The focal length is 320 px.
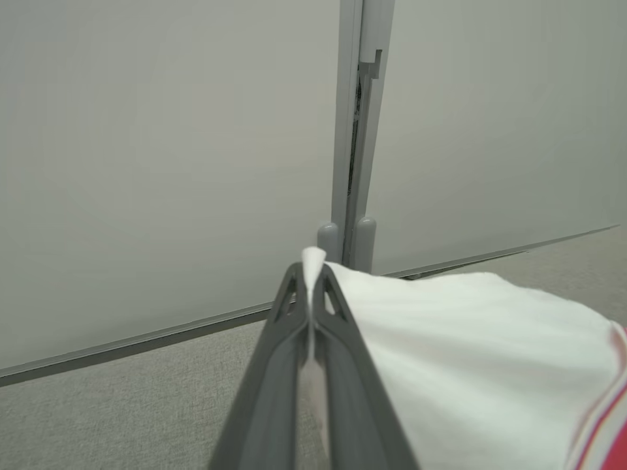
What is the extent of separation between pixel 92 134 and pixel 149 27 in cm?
13.4

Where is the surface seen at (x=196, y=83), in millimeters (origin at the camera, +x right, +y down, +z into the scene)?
(-134, -174, 376)

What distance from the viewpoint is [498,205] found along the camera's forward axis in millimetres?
679

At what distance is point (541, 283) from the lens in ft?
0.95

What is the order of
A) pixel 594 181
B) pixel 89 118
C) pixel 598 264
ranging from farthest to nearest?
pixel 594 181 > pixel 89 118 > pixel 598 264

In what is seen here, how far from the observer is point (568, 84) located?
549 millimetres

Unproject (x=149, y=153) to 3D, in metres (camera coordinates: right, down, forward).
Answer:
(-0.202, -0.101, 0.402)

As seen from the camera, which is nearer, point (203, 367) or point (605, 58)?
point (203, 367)

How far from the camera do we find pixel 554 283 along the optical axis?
288mm

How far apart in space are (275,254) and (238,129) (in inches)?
8.75

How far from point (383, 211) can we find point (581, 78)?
41.8 cm

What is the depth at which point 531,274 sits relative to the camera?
0.30 metres

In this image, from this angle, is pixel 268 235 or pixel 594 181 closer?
pixel 268 235

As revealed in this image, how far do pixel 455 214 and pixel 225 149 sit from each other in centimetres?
47.1

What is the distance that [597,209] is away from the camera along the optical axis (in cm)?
81.8

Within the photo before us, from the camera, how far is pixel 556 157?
2.127 feet

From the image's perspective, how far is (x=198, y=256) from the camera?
0.51 meters
